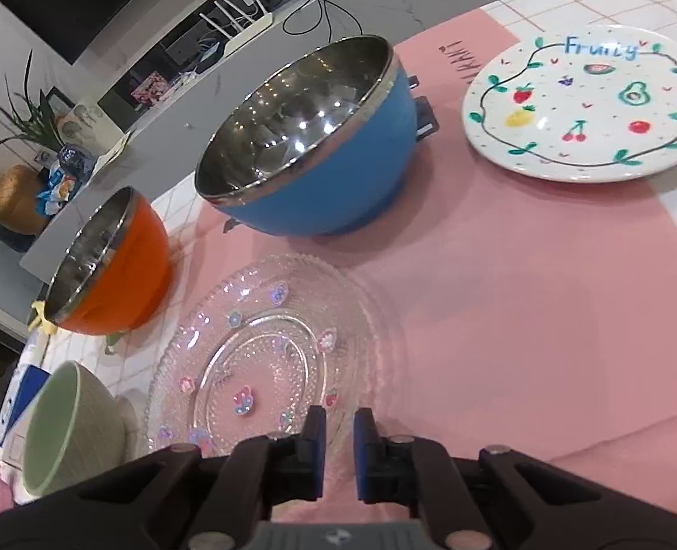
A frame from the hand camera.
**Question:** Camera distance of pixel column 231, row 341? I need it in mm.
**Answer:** approximately 232 millimetres

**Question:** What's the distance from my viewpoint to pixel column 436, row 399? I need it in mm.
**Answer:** approximately 182 millimetres

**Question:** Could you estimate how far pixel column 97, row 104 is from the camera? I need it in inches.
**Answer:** approximately 57.3 inches

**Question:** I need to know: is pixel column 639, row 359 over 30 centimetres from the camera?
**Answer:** no

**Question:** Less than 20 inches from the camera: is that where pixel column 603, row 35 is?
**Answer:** yes

